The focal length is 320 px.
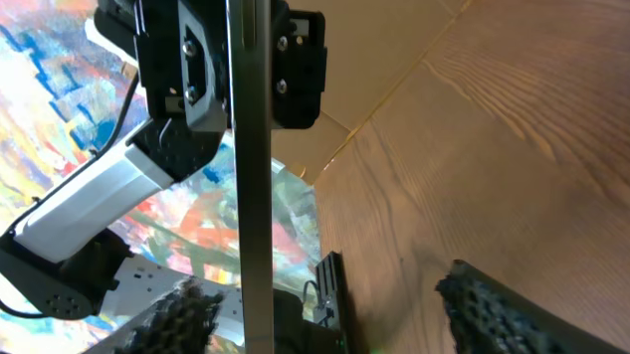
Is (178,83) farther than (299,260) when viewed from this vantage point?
No

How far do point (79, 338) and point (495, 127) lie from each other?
170.8 cm

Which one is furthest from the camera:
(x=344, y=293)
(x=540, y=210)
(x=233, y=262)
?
(x=233, y=262)

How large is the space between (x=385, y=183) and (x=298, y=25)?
20.85 inches

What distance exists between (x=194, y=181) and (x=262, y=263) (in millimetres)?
994

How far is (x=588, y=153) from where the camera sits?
36.0 cm

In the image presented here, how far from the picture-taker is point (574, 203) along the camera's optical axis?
347 mm

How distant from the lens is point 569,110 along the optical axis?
405 mm

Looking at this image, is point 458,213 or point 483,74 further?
point 483,74

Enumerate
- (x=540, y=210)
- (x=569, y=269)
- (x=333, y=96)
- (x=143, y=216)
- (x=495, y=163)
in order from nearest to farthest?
(x=569, y=269)
(x=540, y=210)
(x=495, y=163)
(x=333, y=96)
(x=143, y=216)

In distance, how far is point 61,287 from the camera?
0.335 meters

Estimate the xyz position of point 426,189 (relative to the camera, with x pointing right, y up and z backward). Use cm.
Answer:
(19.3, -2.1, -55.8)

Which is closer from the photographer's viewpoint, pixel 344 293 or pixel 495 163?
pixel 495 163

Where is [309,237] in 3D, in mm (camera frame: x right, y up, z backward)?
(-21, -212, -1144)

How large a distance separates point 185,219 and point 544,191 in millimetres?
1009

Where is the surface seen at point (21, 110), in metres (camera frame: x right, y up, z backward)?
(-0.797, 0.180, -0.864)

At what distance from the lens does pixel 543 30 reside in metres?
0.510

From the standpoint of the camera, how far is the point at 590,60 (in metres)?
0.415

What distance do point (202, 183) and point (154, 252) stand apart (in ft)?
1.211

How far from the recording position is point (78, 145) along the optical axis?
92.4cm

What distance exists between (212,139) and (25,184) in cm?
108.1

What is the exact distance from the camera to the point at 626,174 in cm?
32.1

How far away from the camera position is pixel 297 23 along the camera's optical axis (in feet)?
0.569
